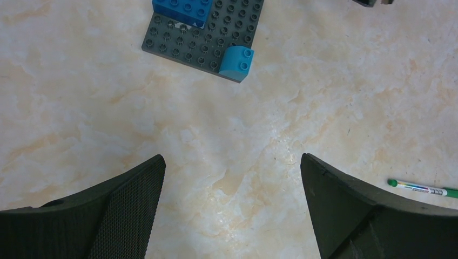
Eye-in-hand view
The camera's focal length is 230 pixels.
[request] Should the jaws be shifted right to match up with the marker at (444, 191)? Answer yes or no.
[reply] yes
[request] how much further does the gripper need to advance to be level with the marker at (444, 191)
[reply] around 7.8 cm
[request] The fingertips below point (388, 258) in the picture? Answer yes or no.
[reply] no
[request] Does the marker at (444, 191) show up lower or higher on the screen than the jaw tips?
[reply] lower
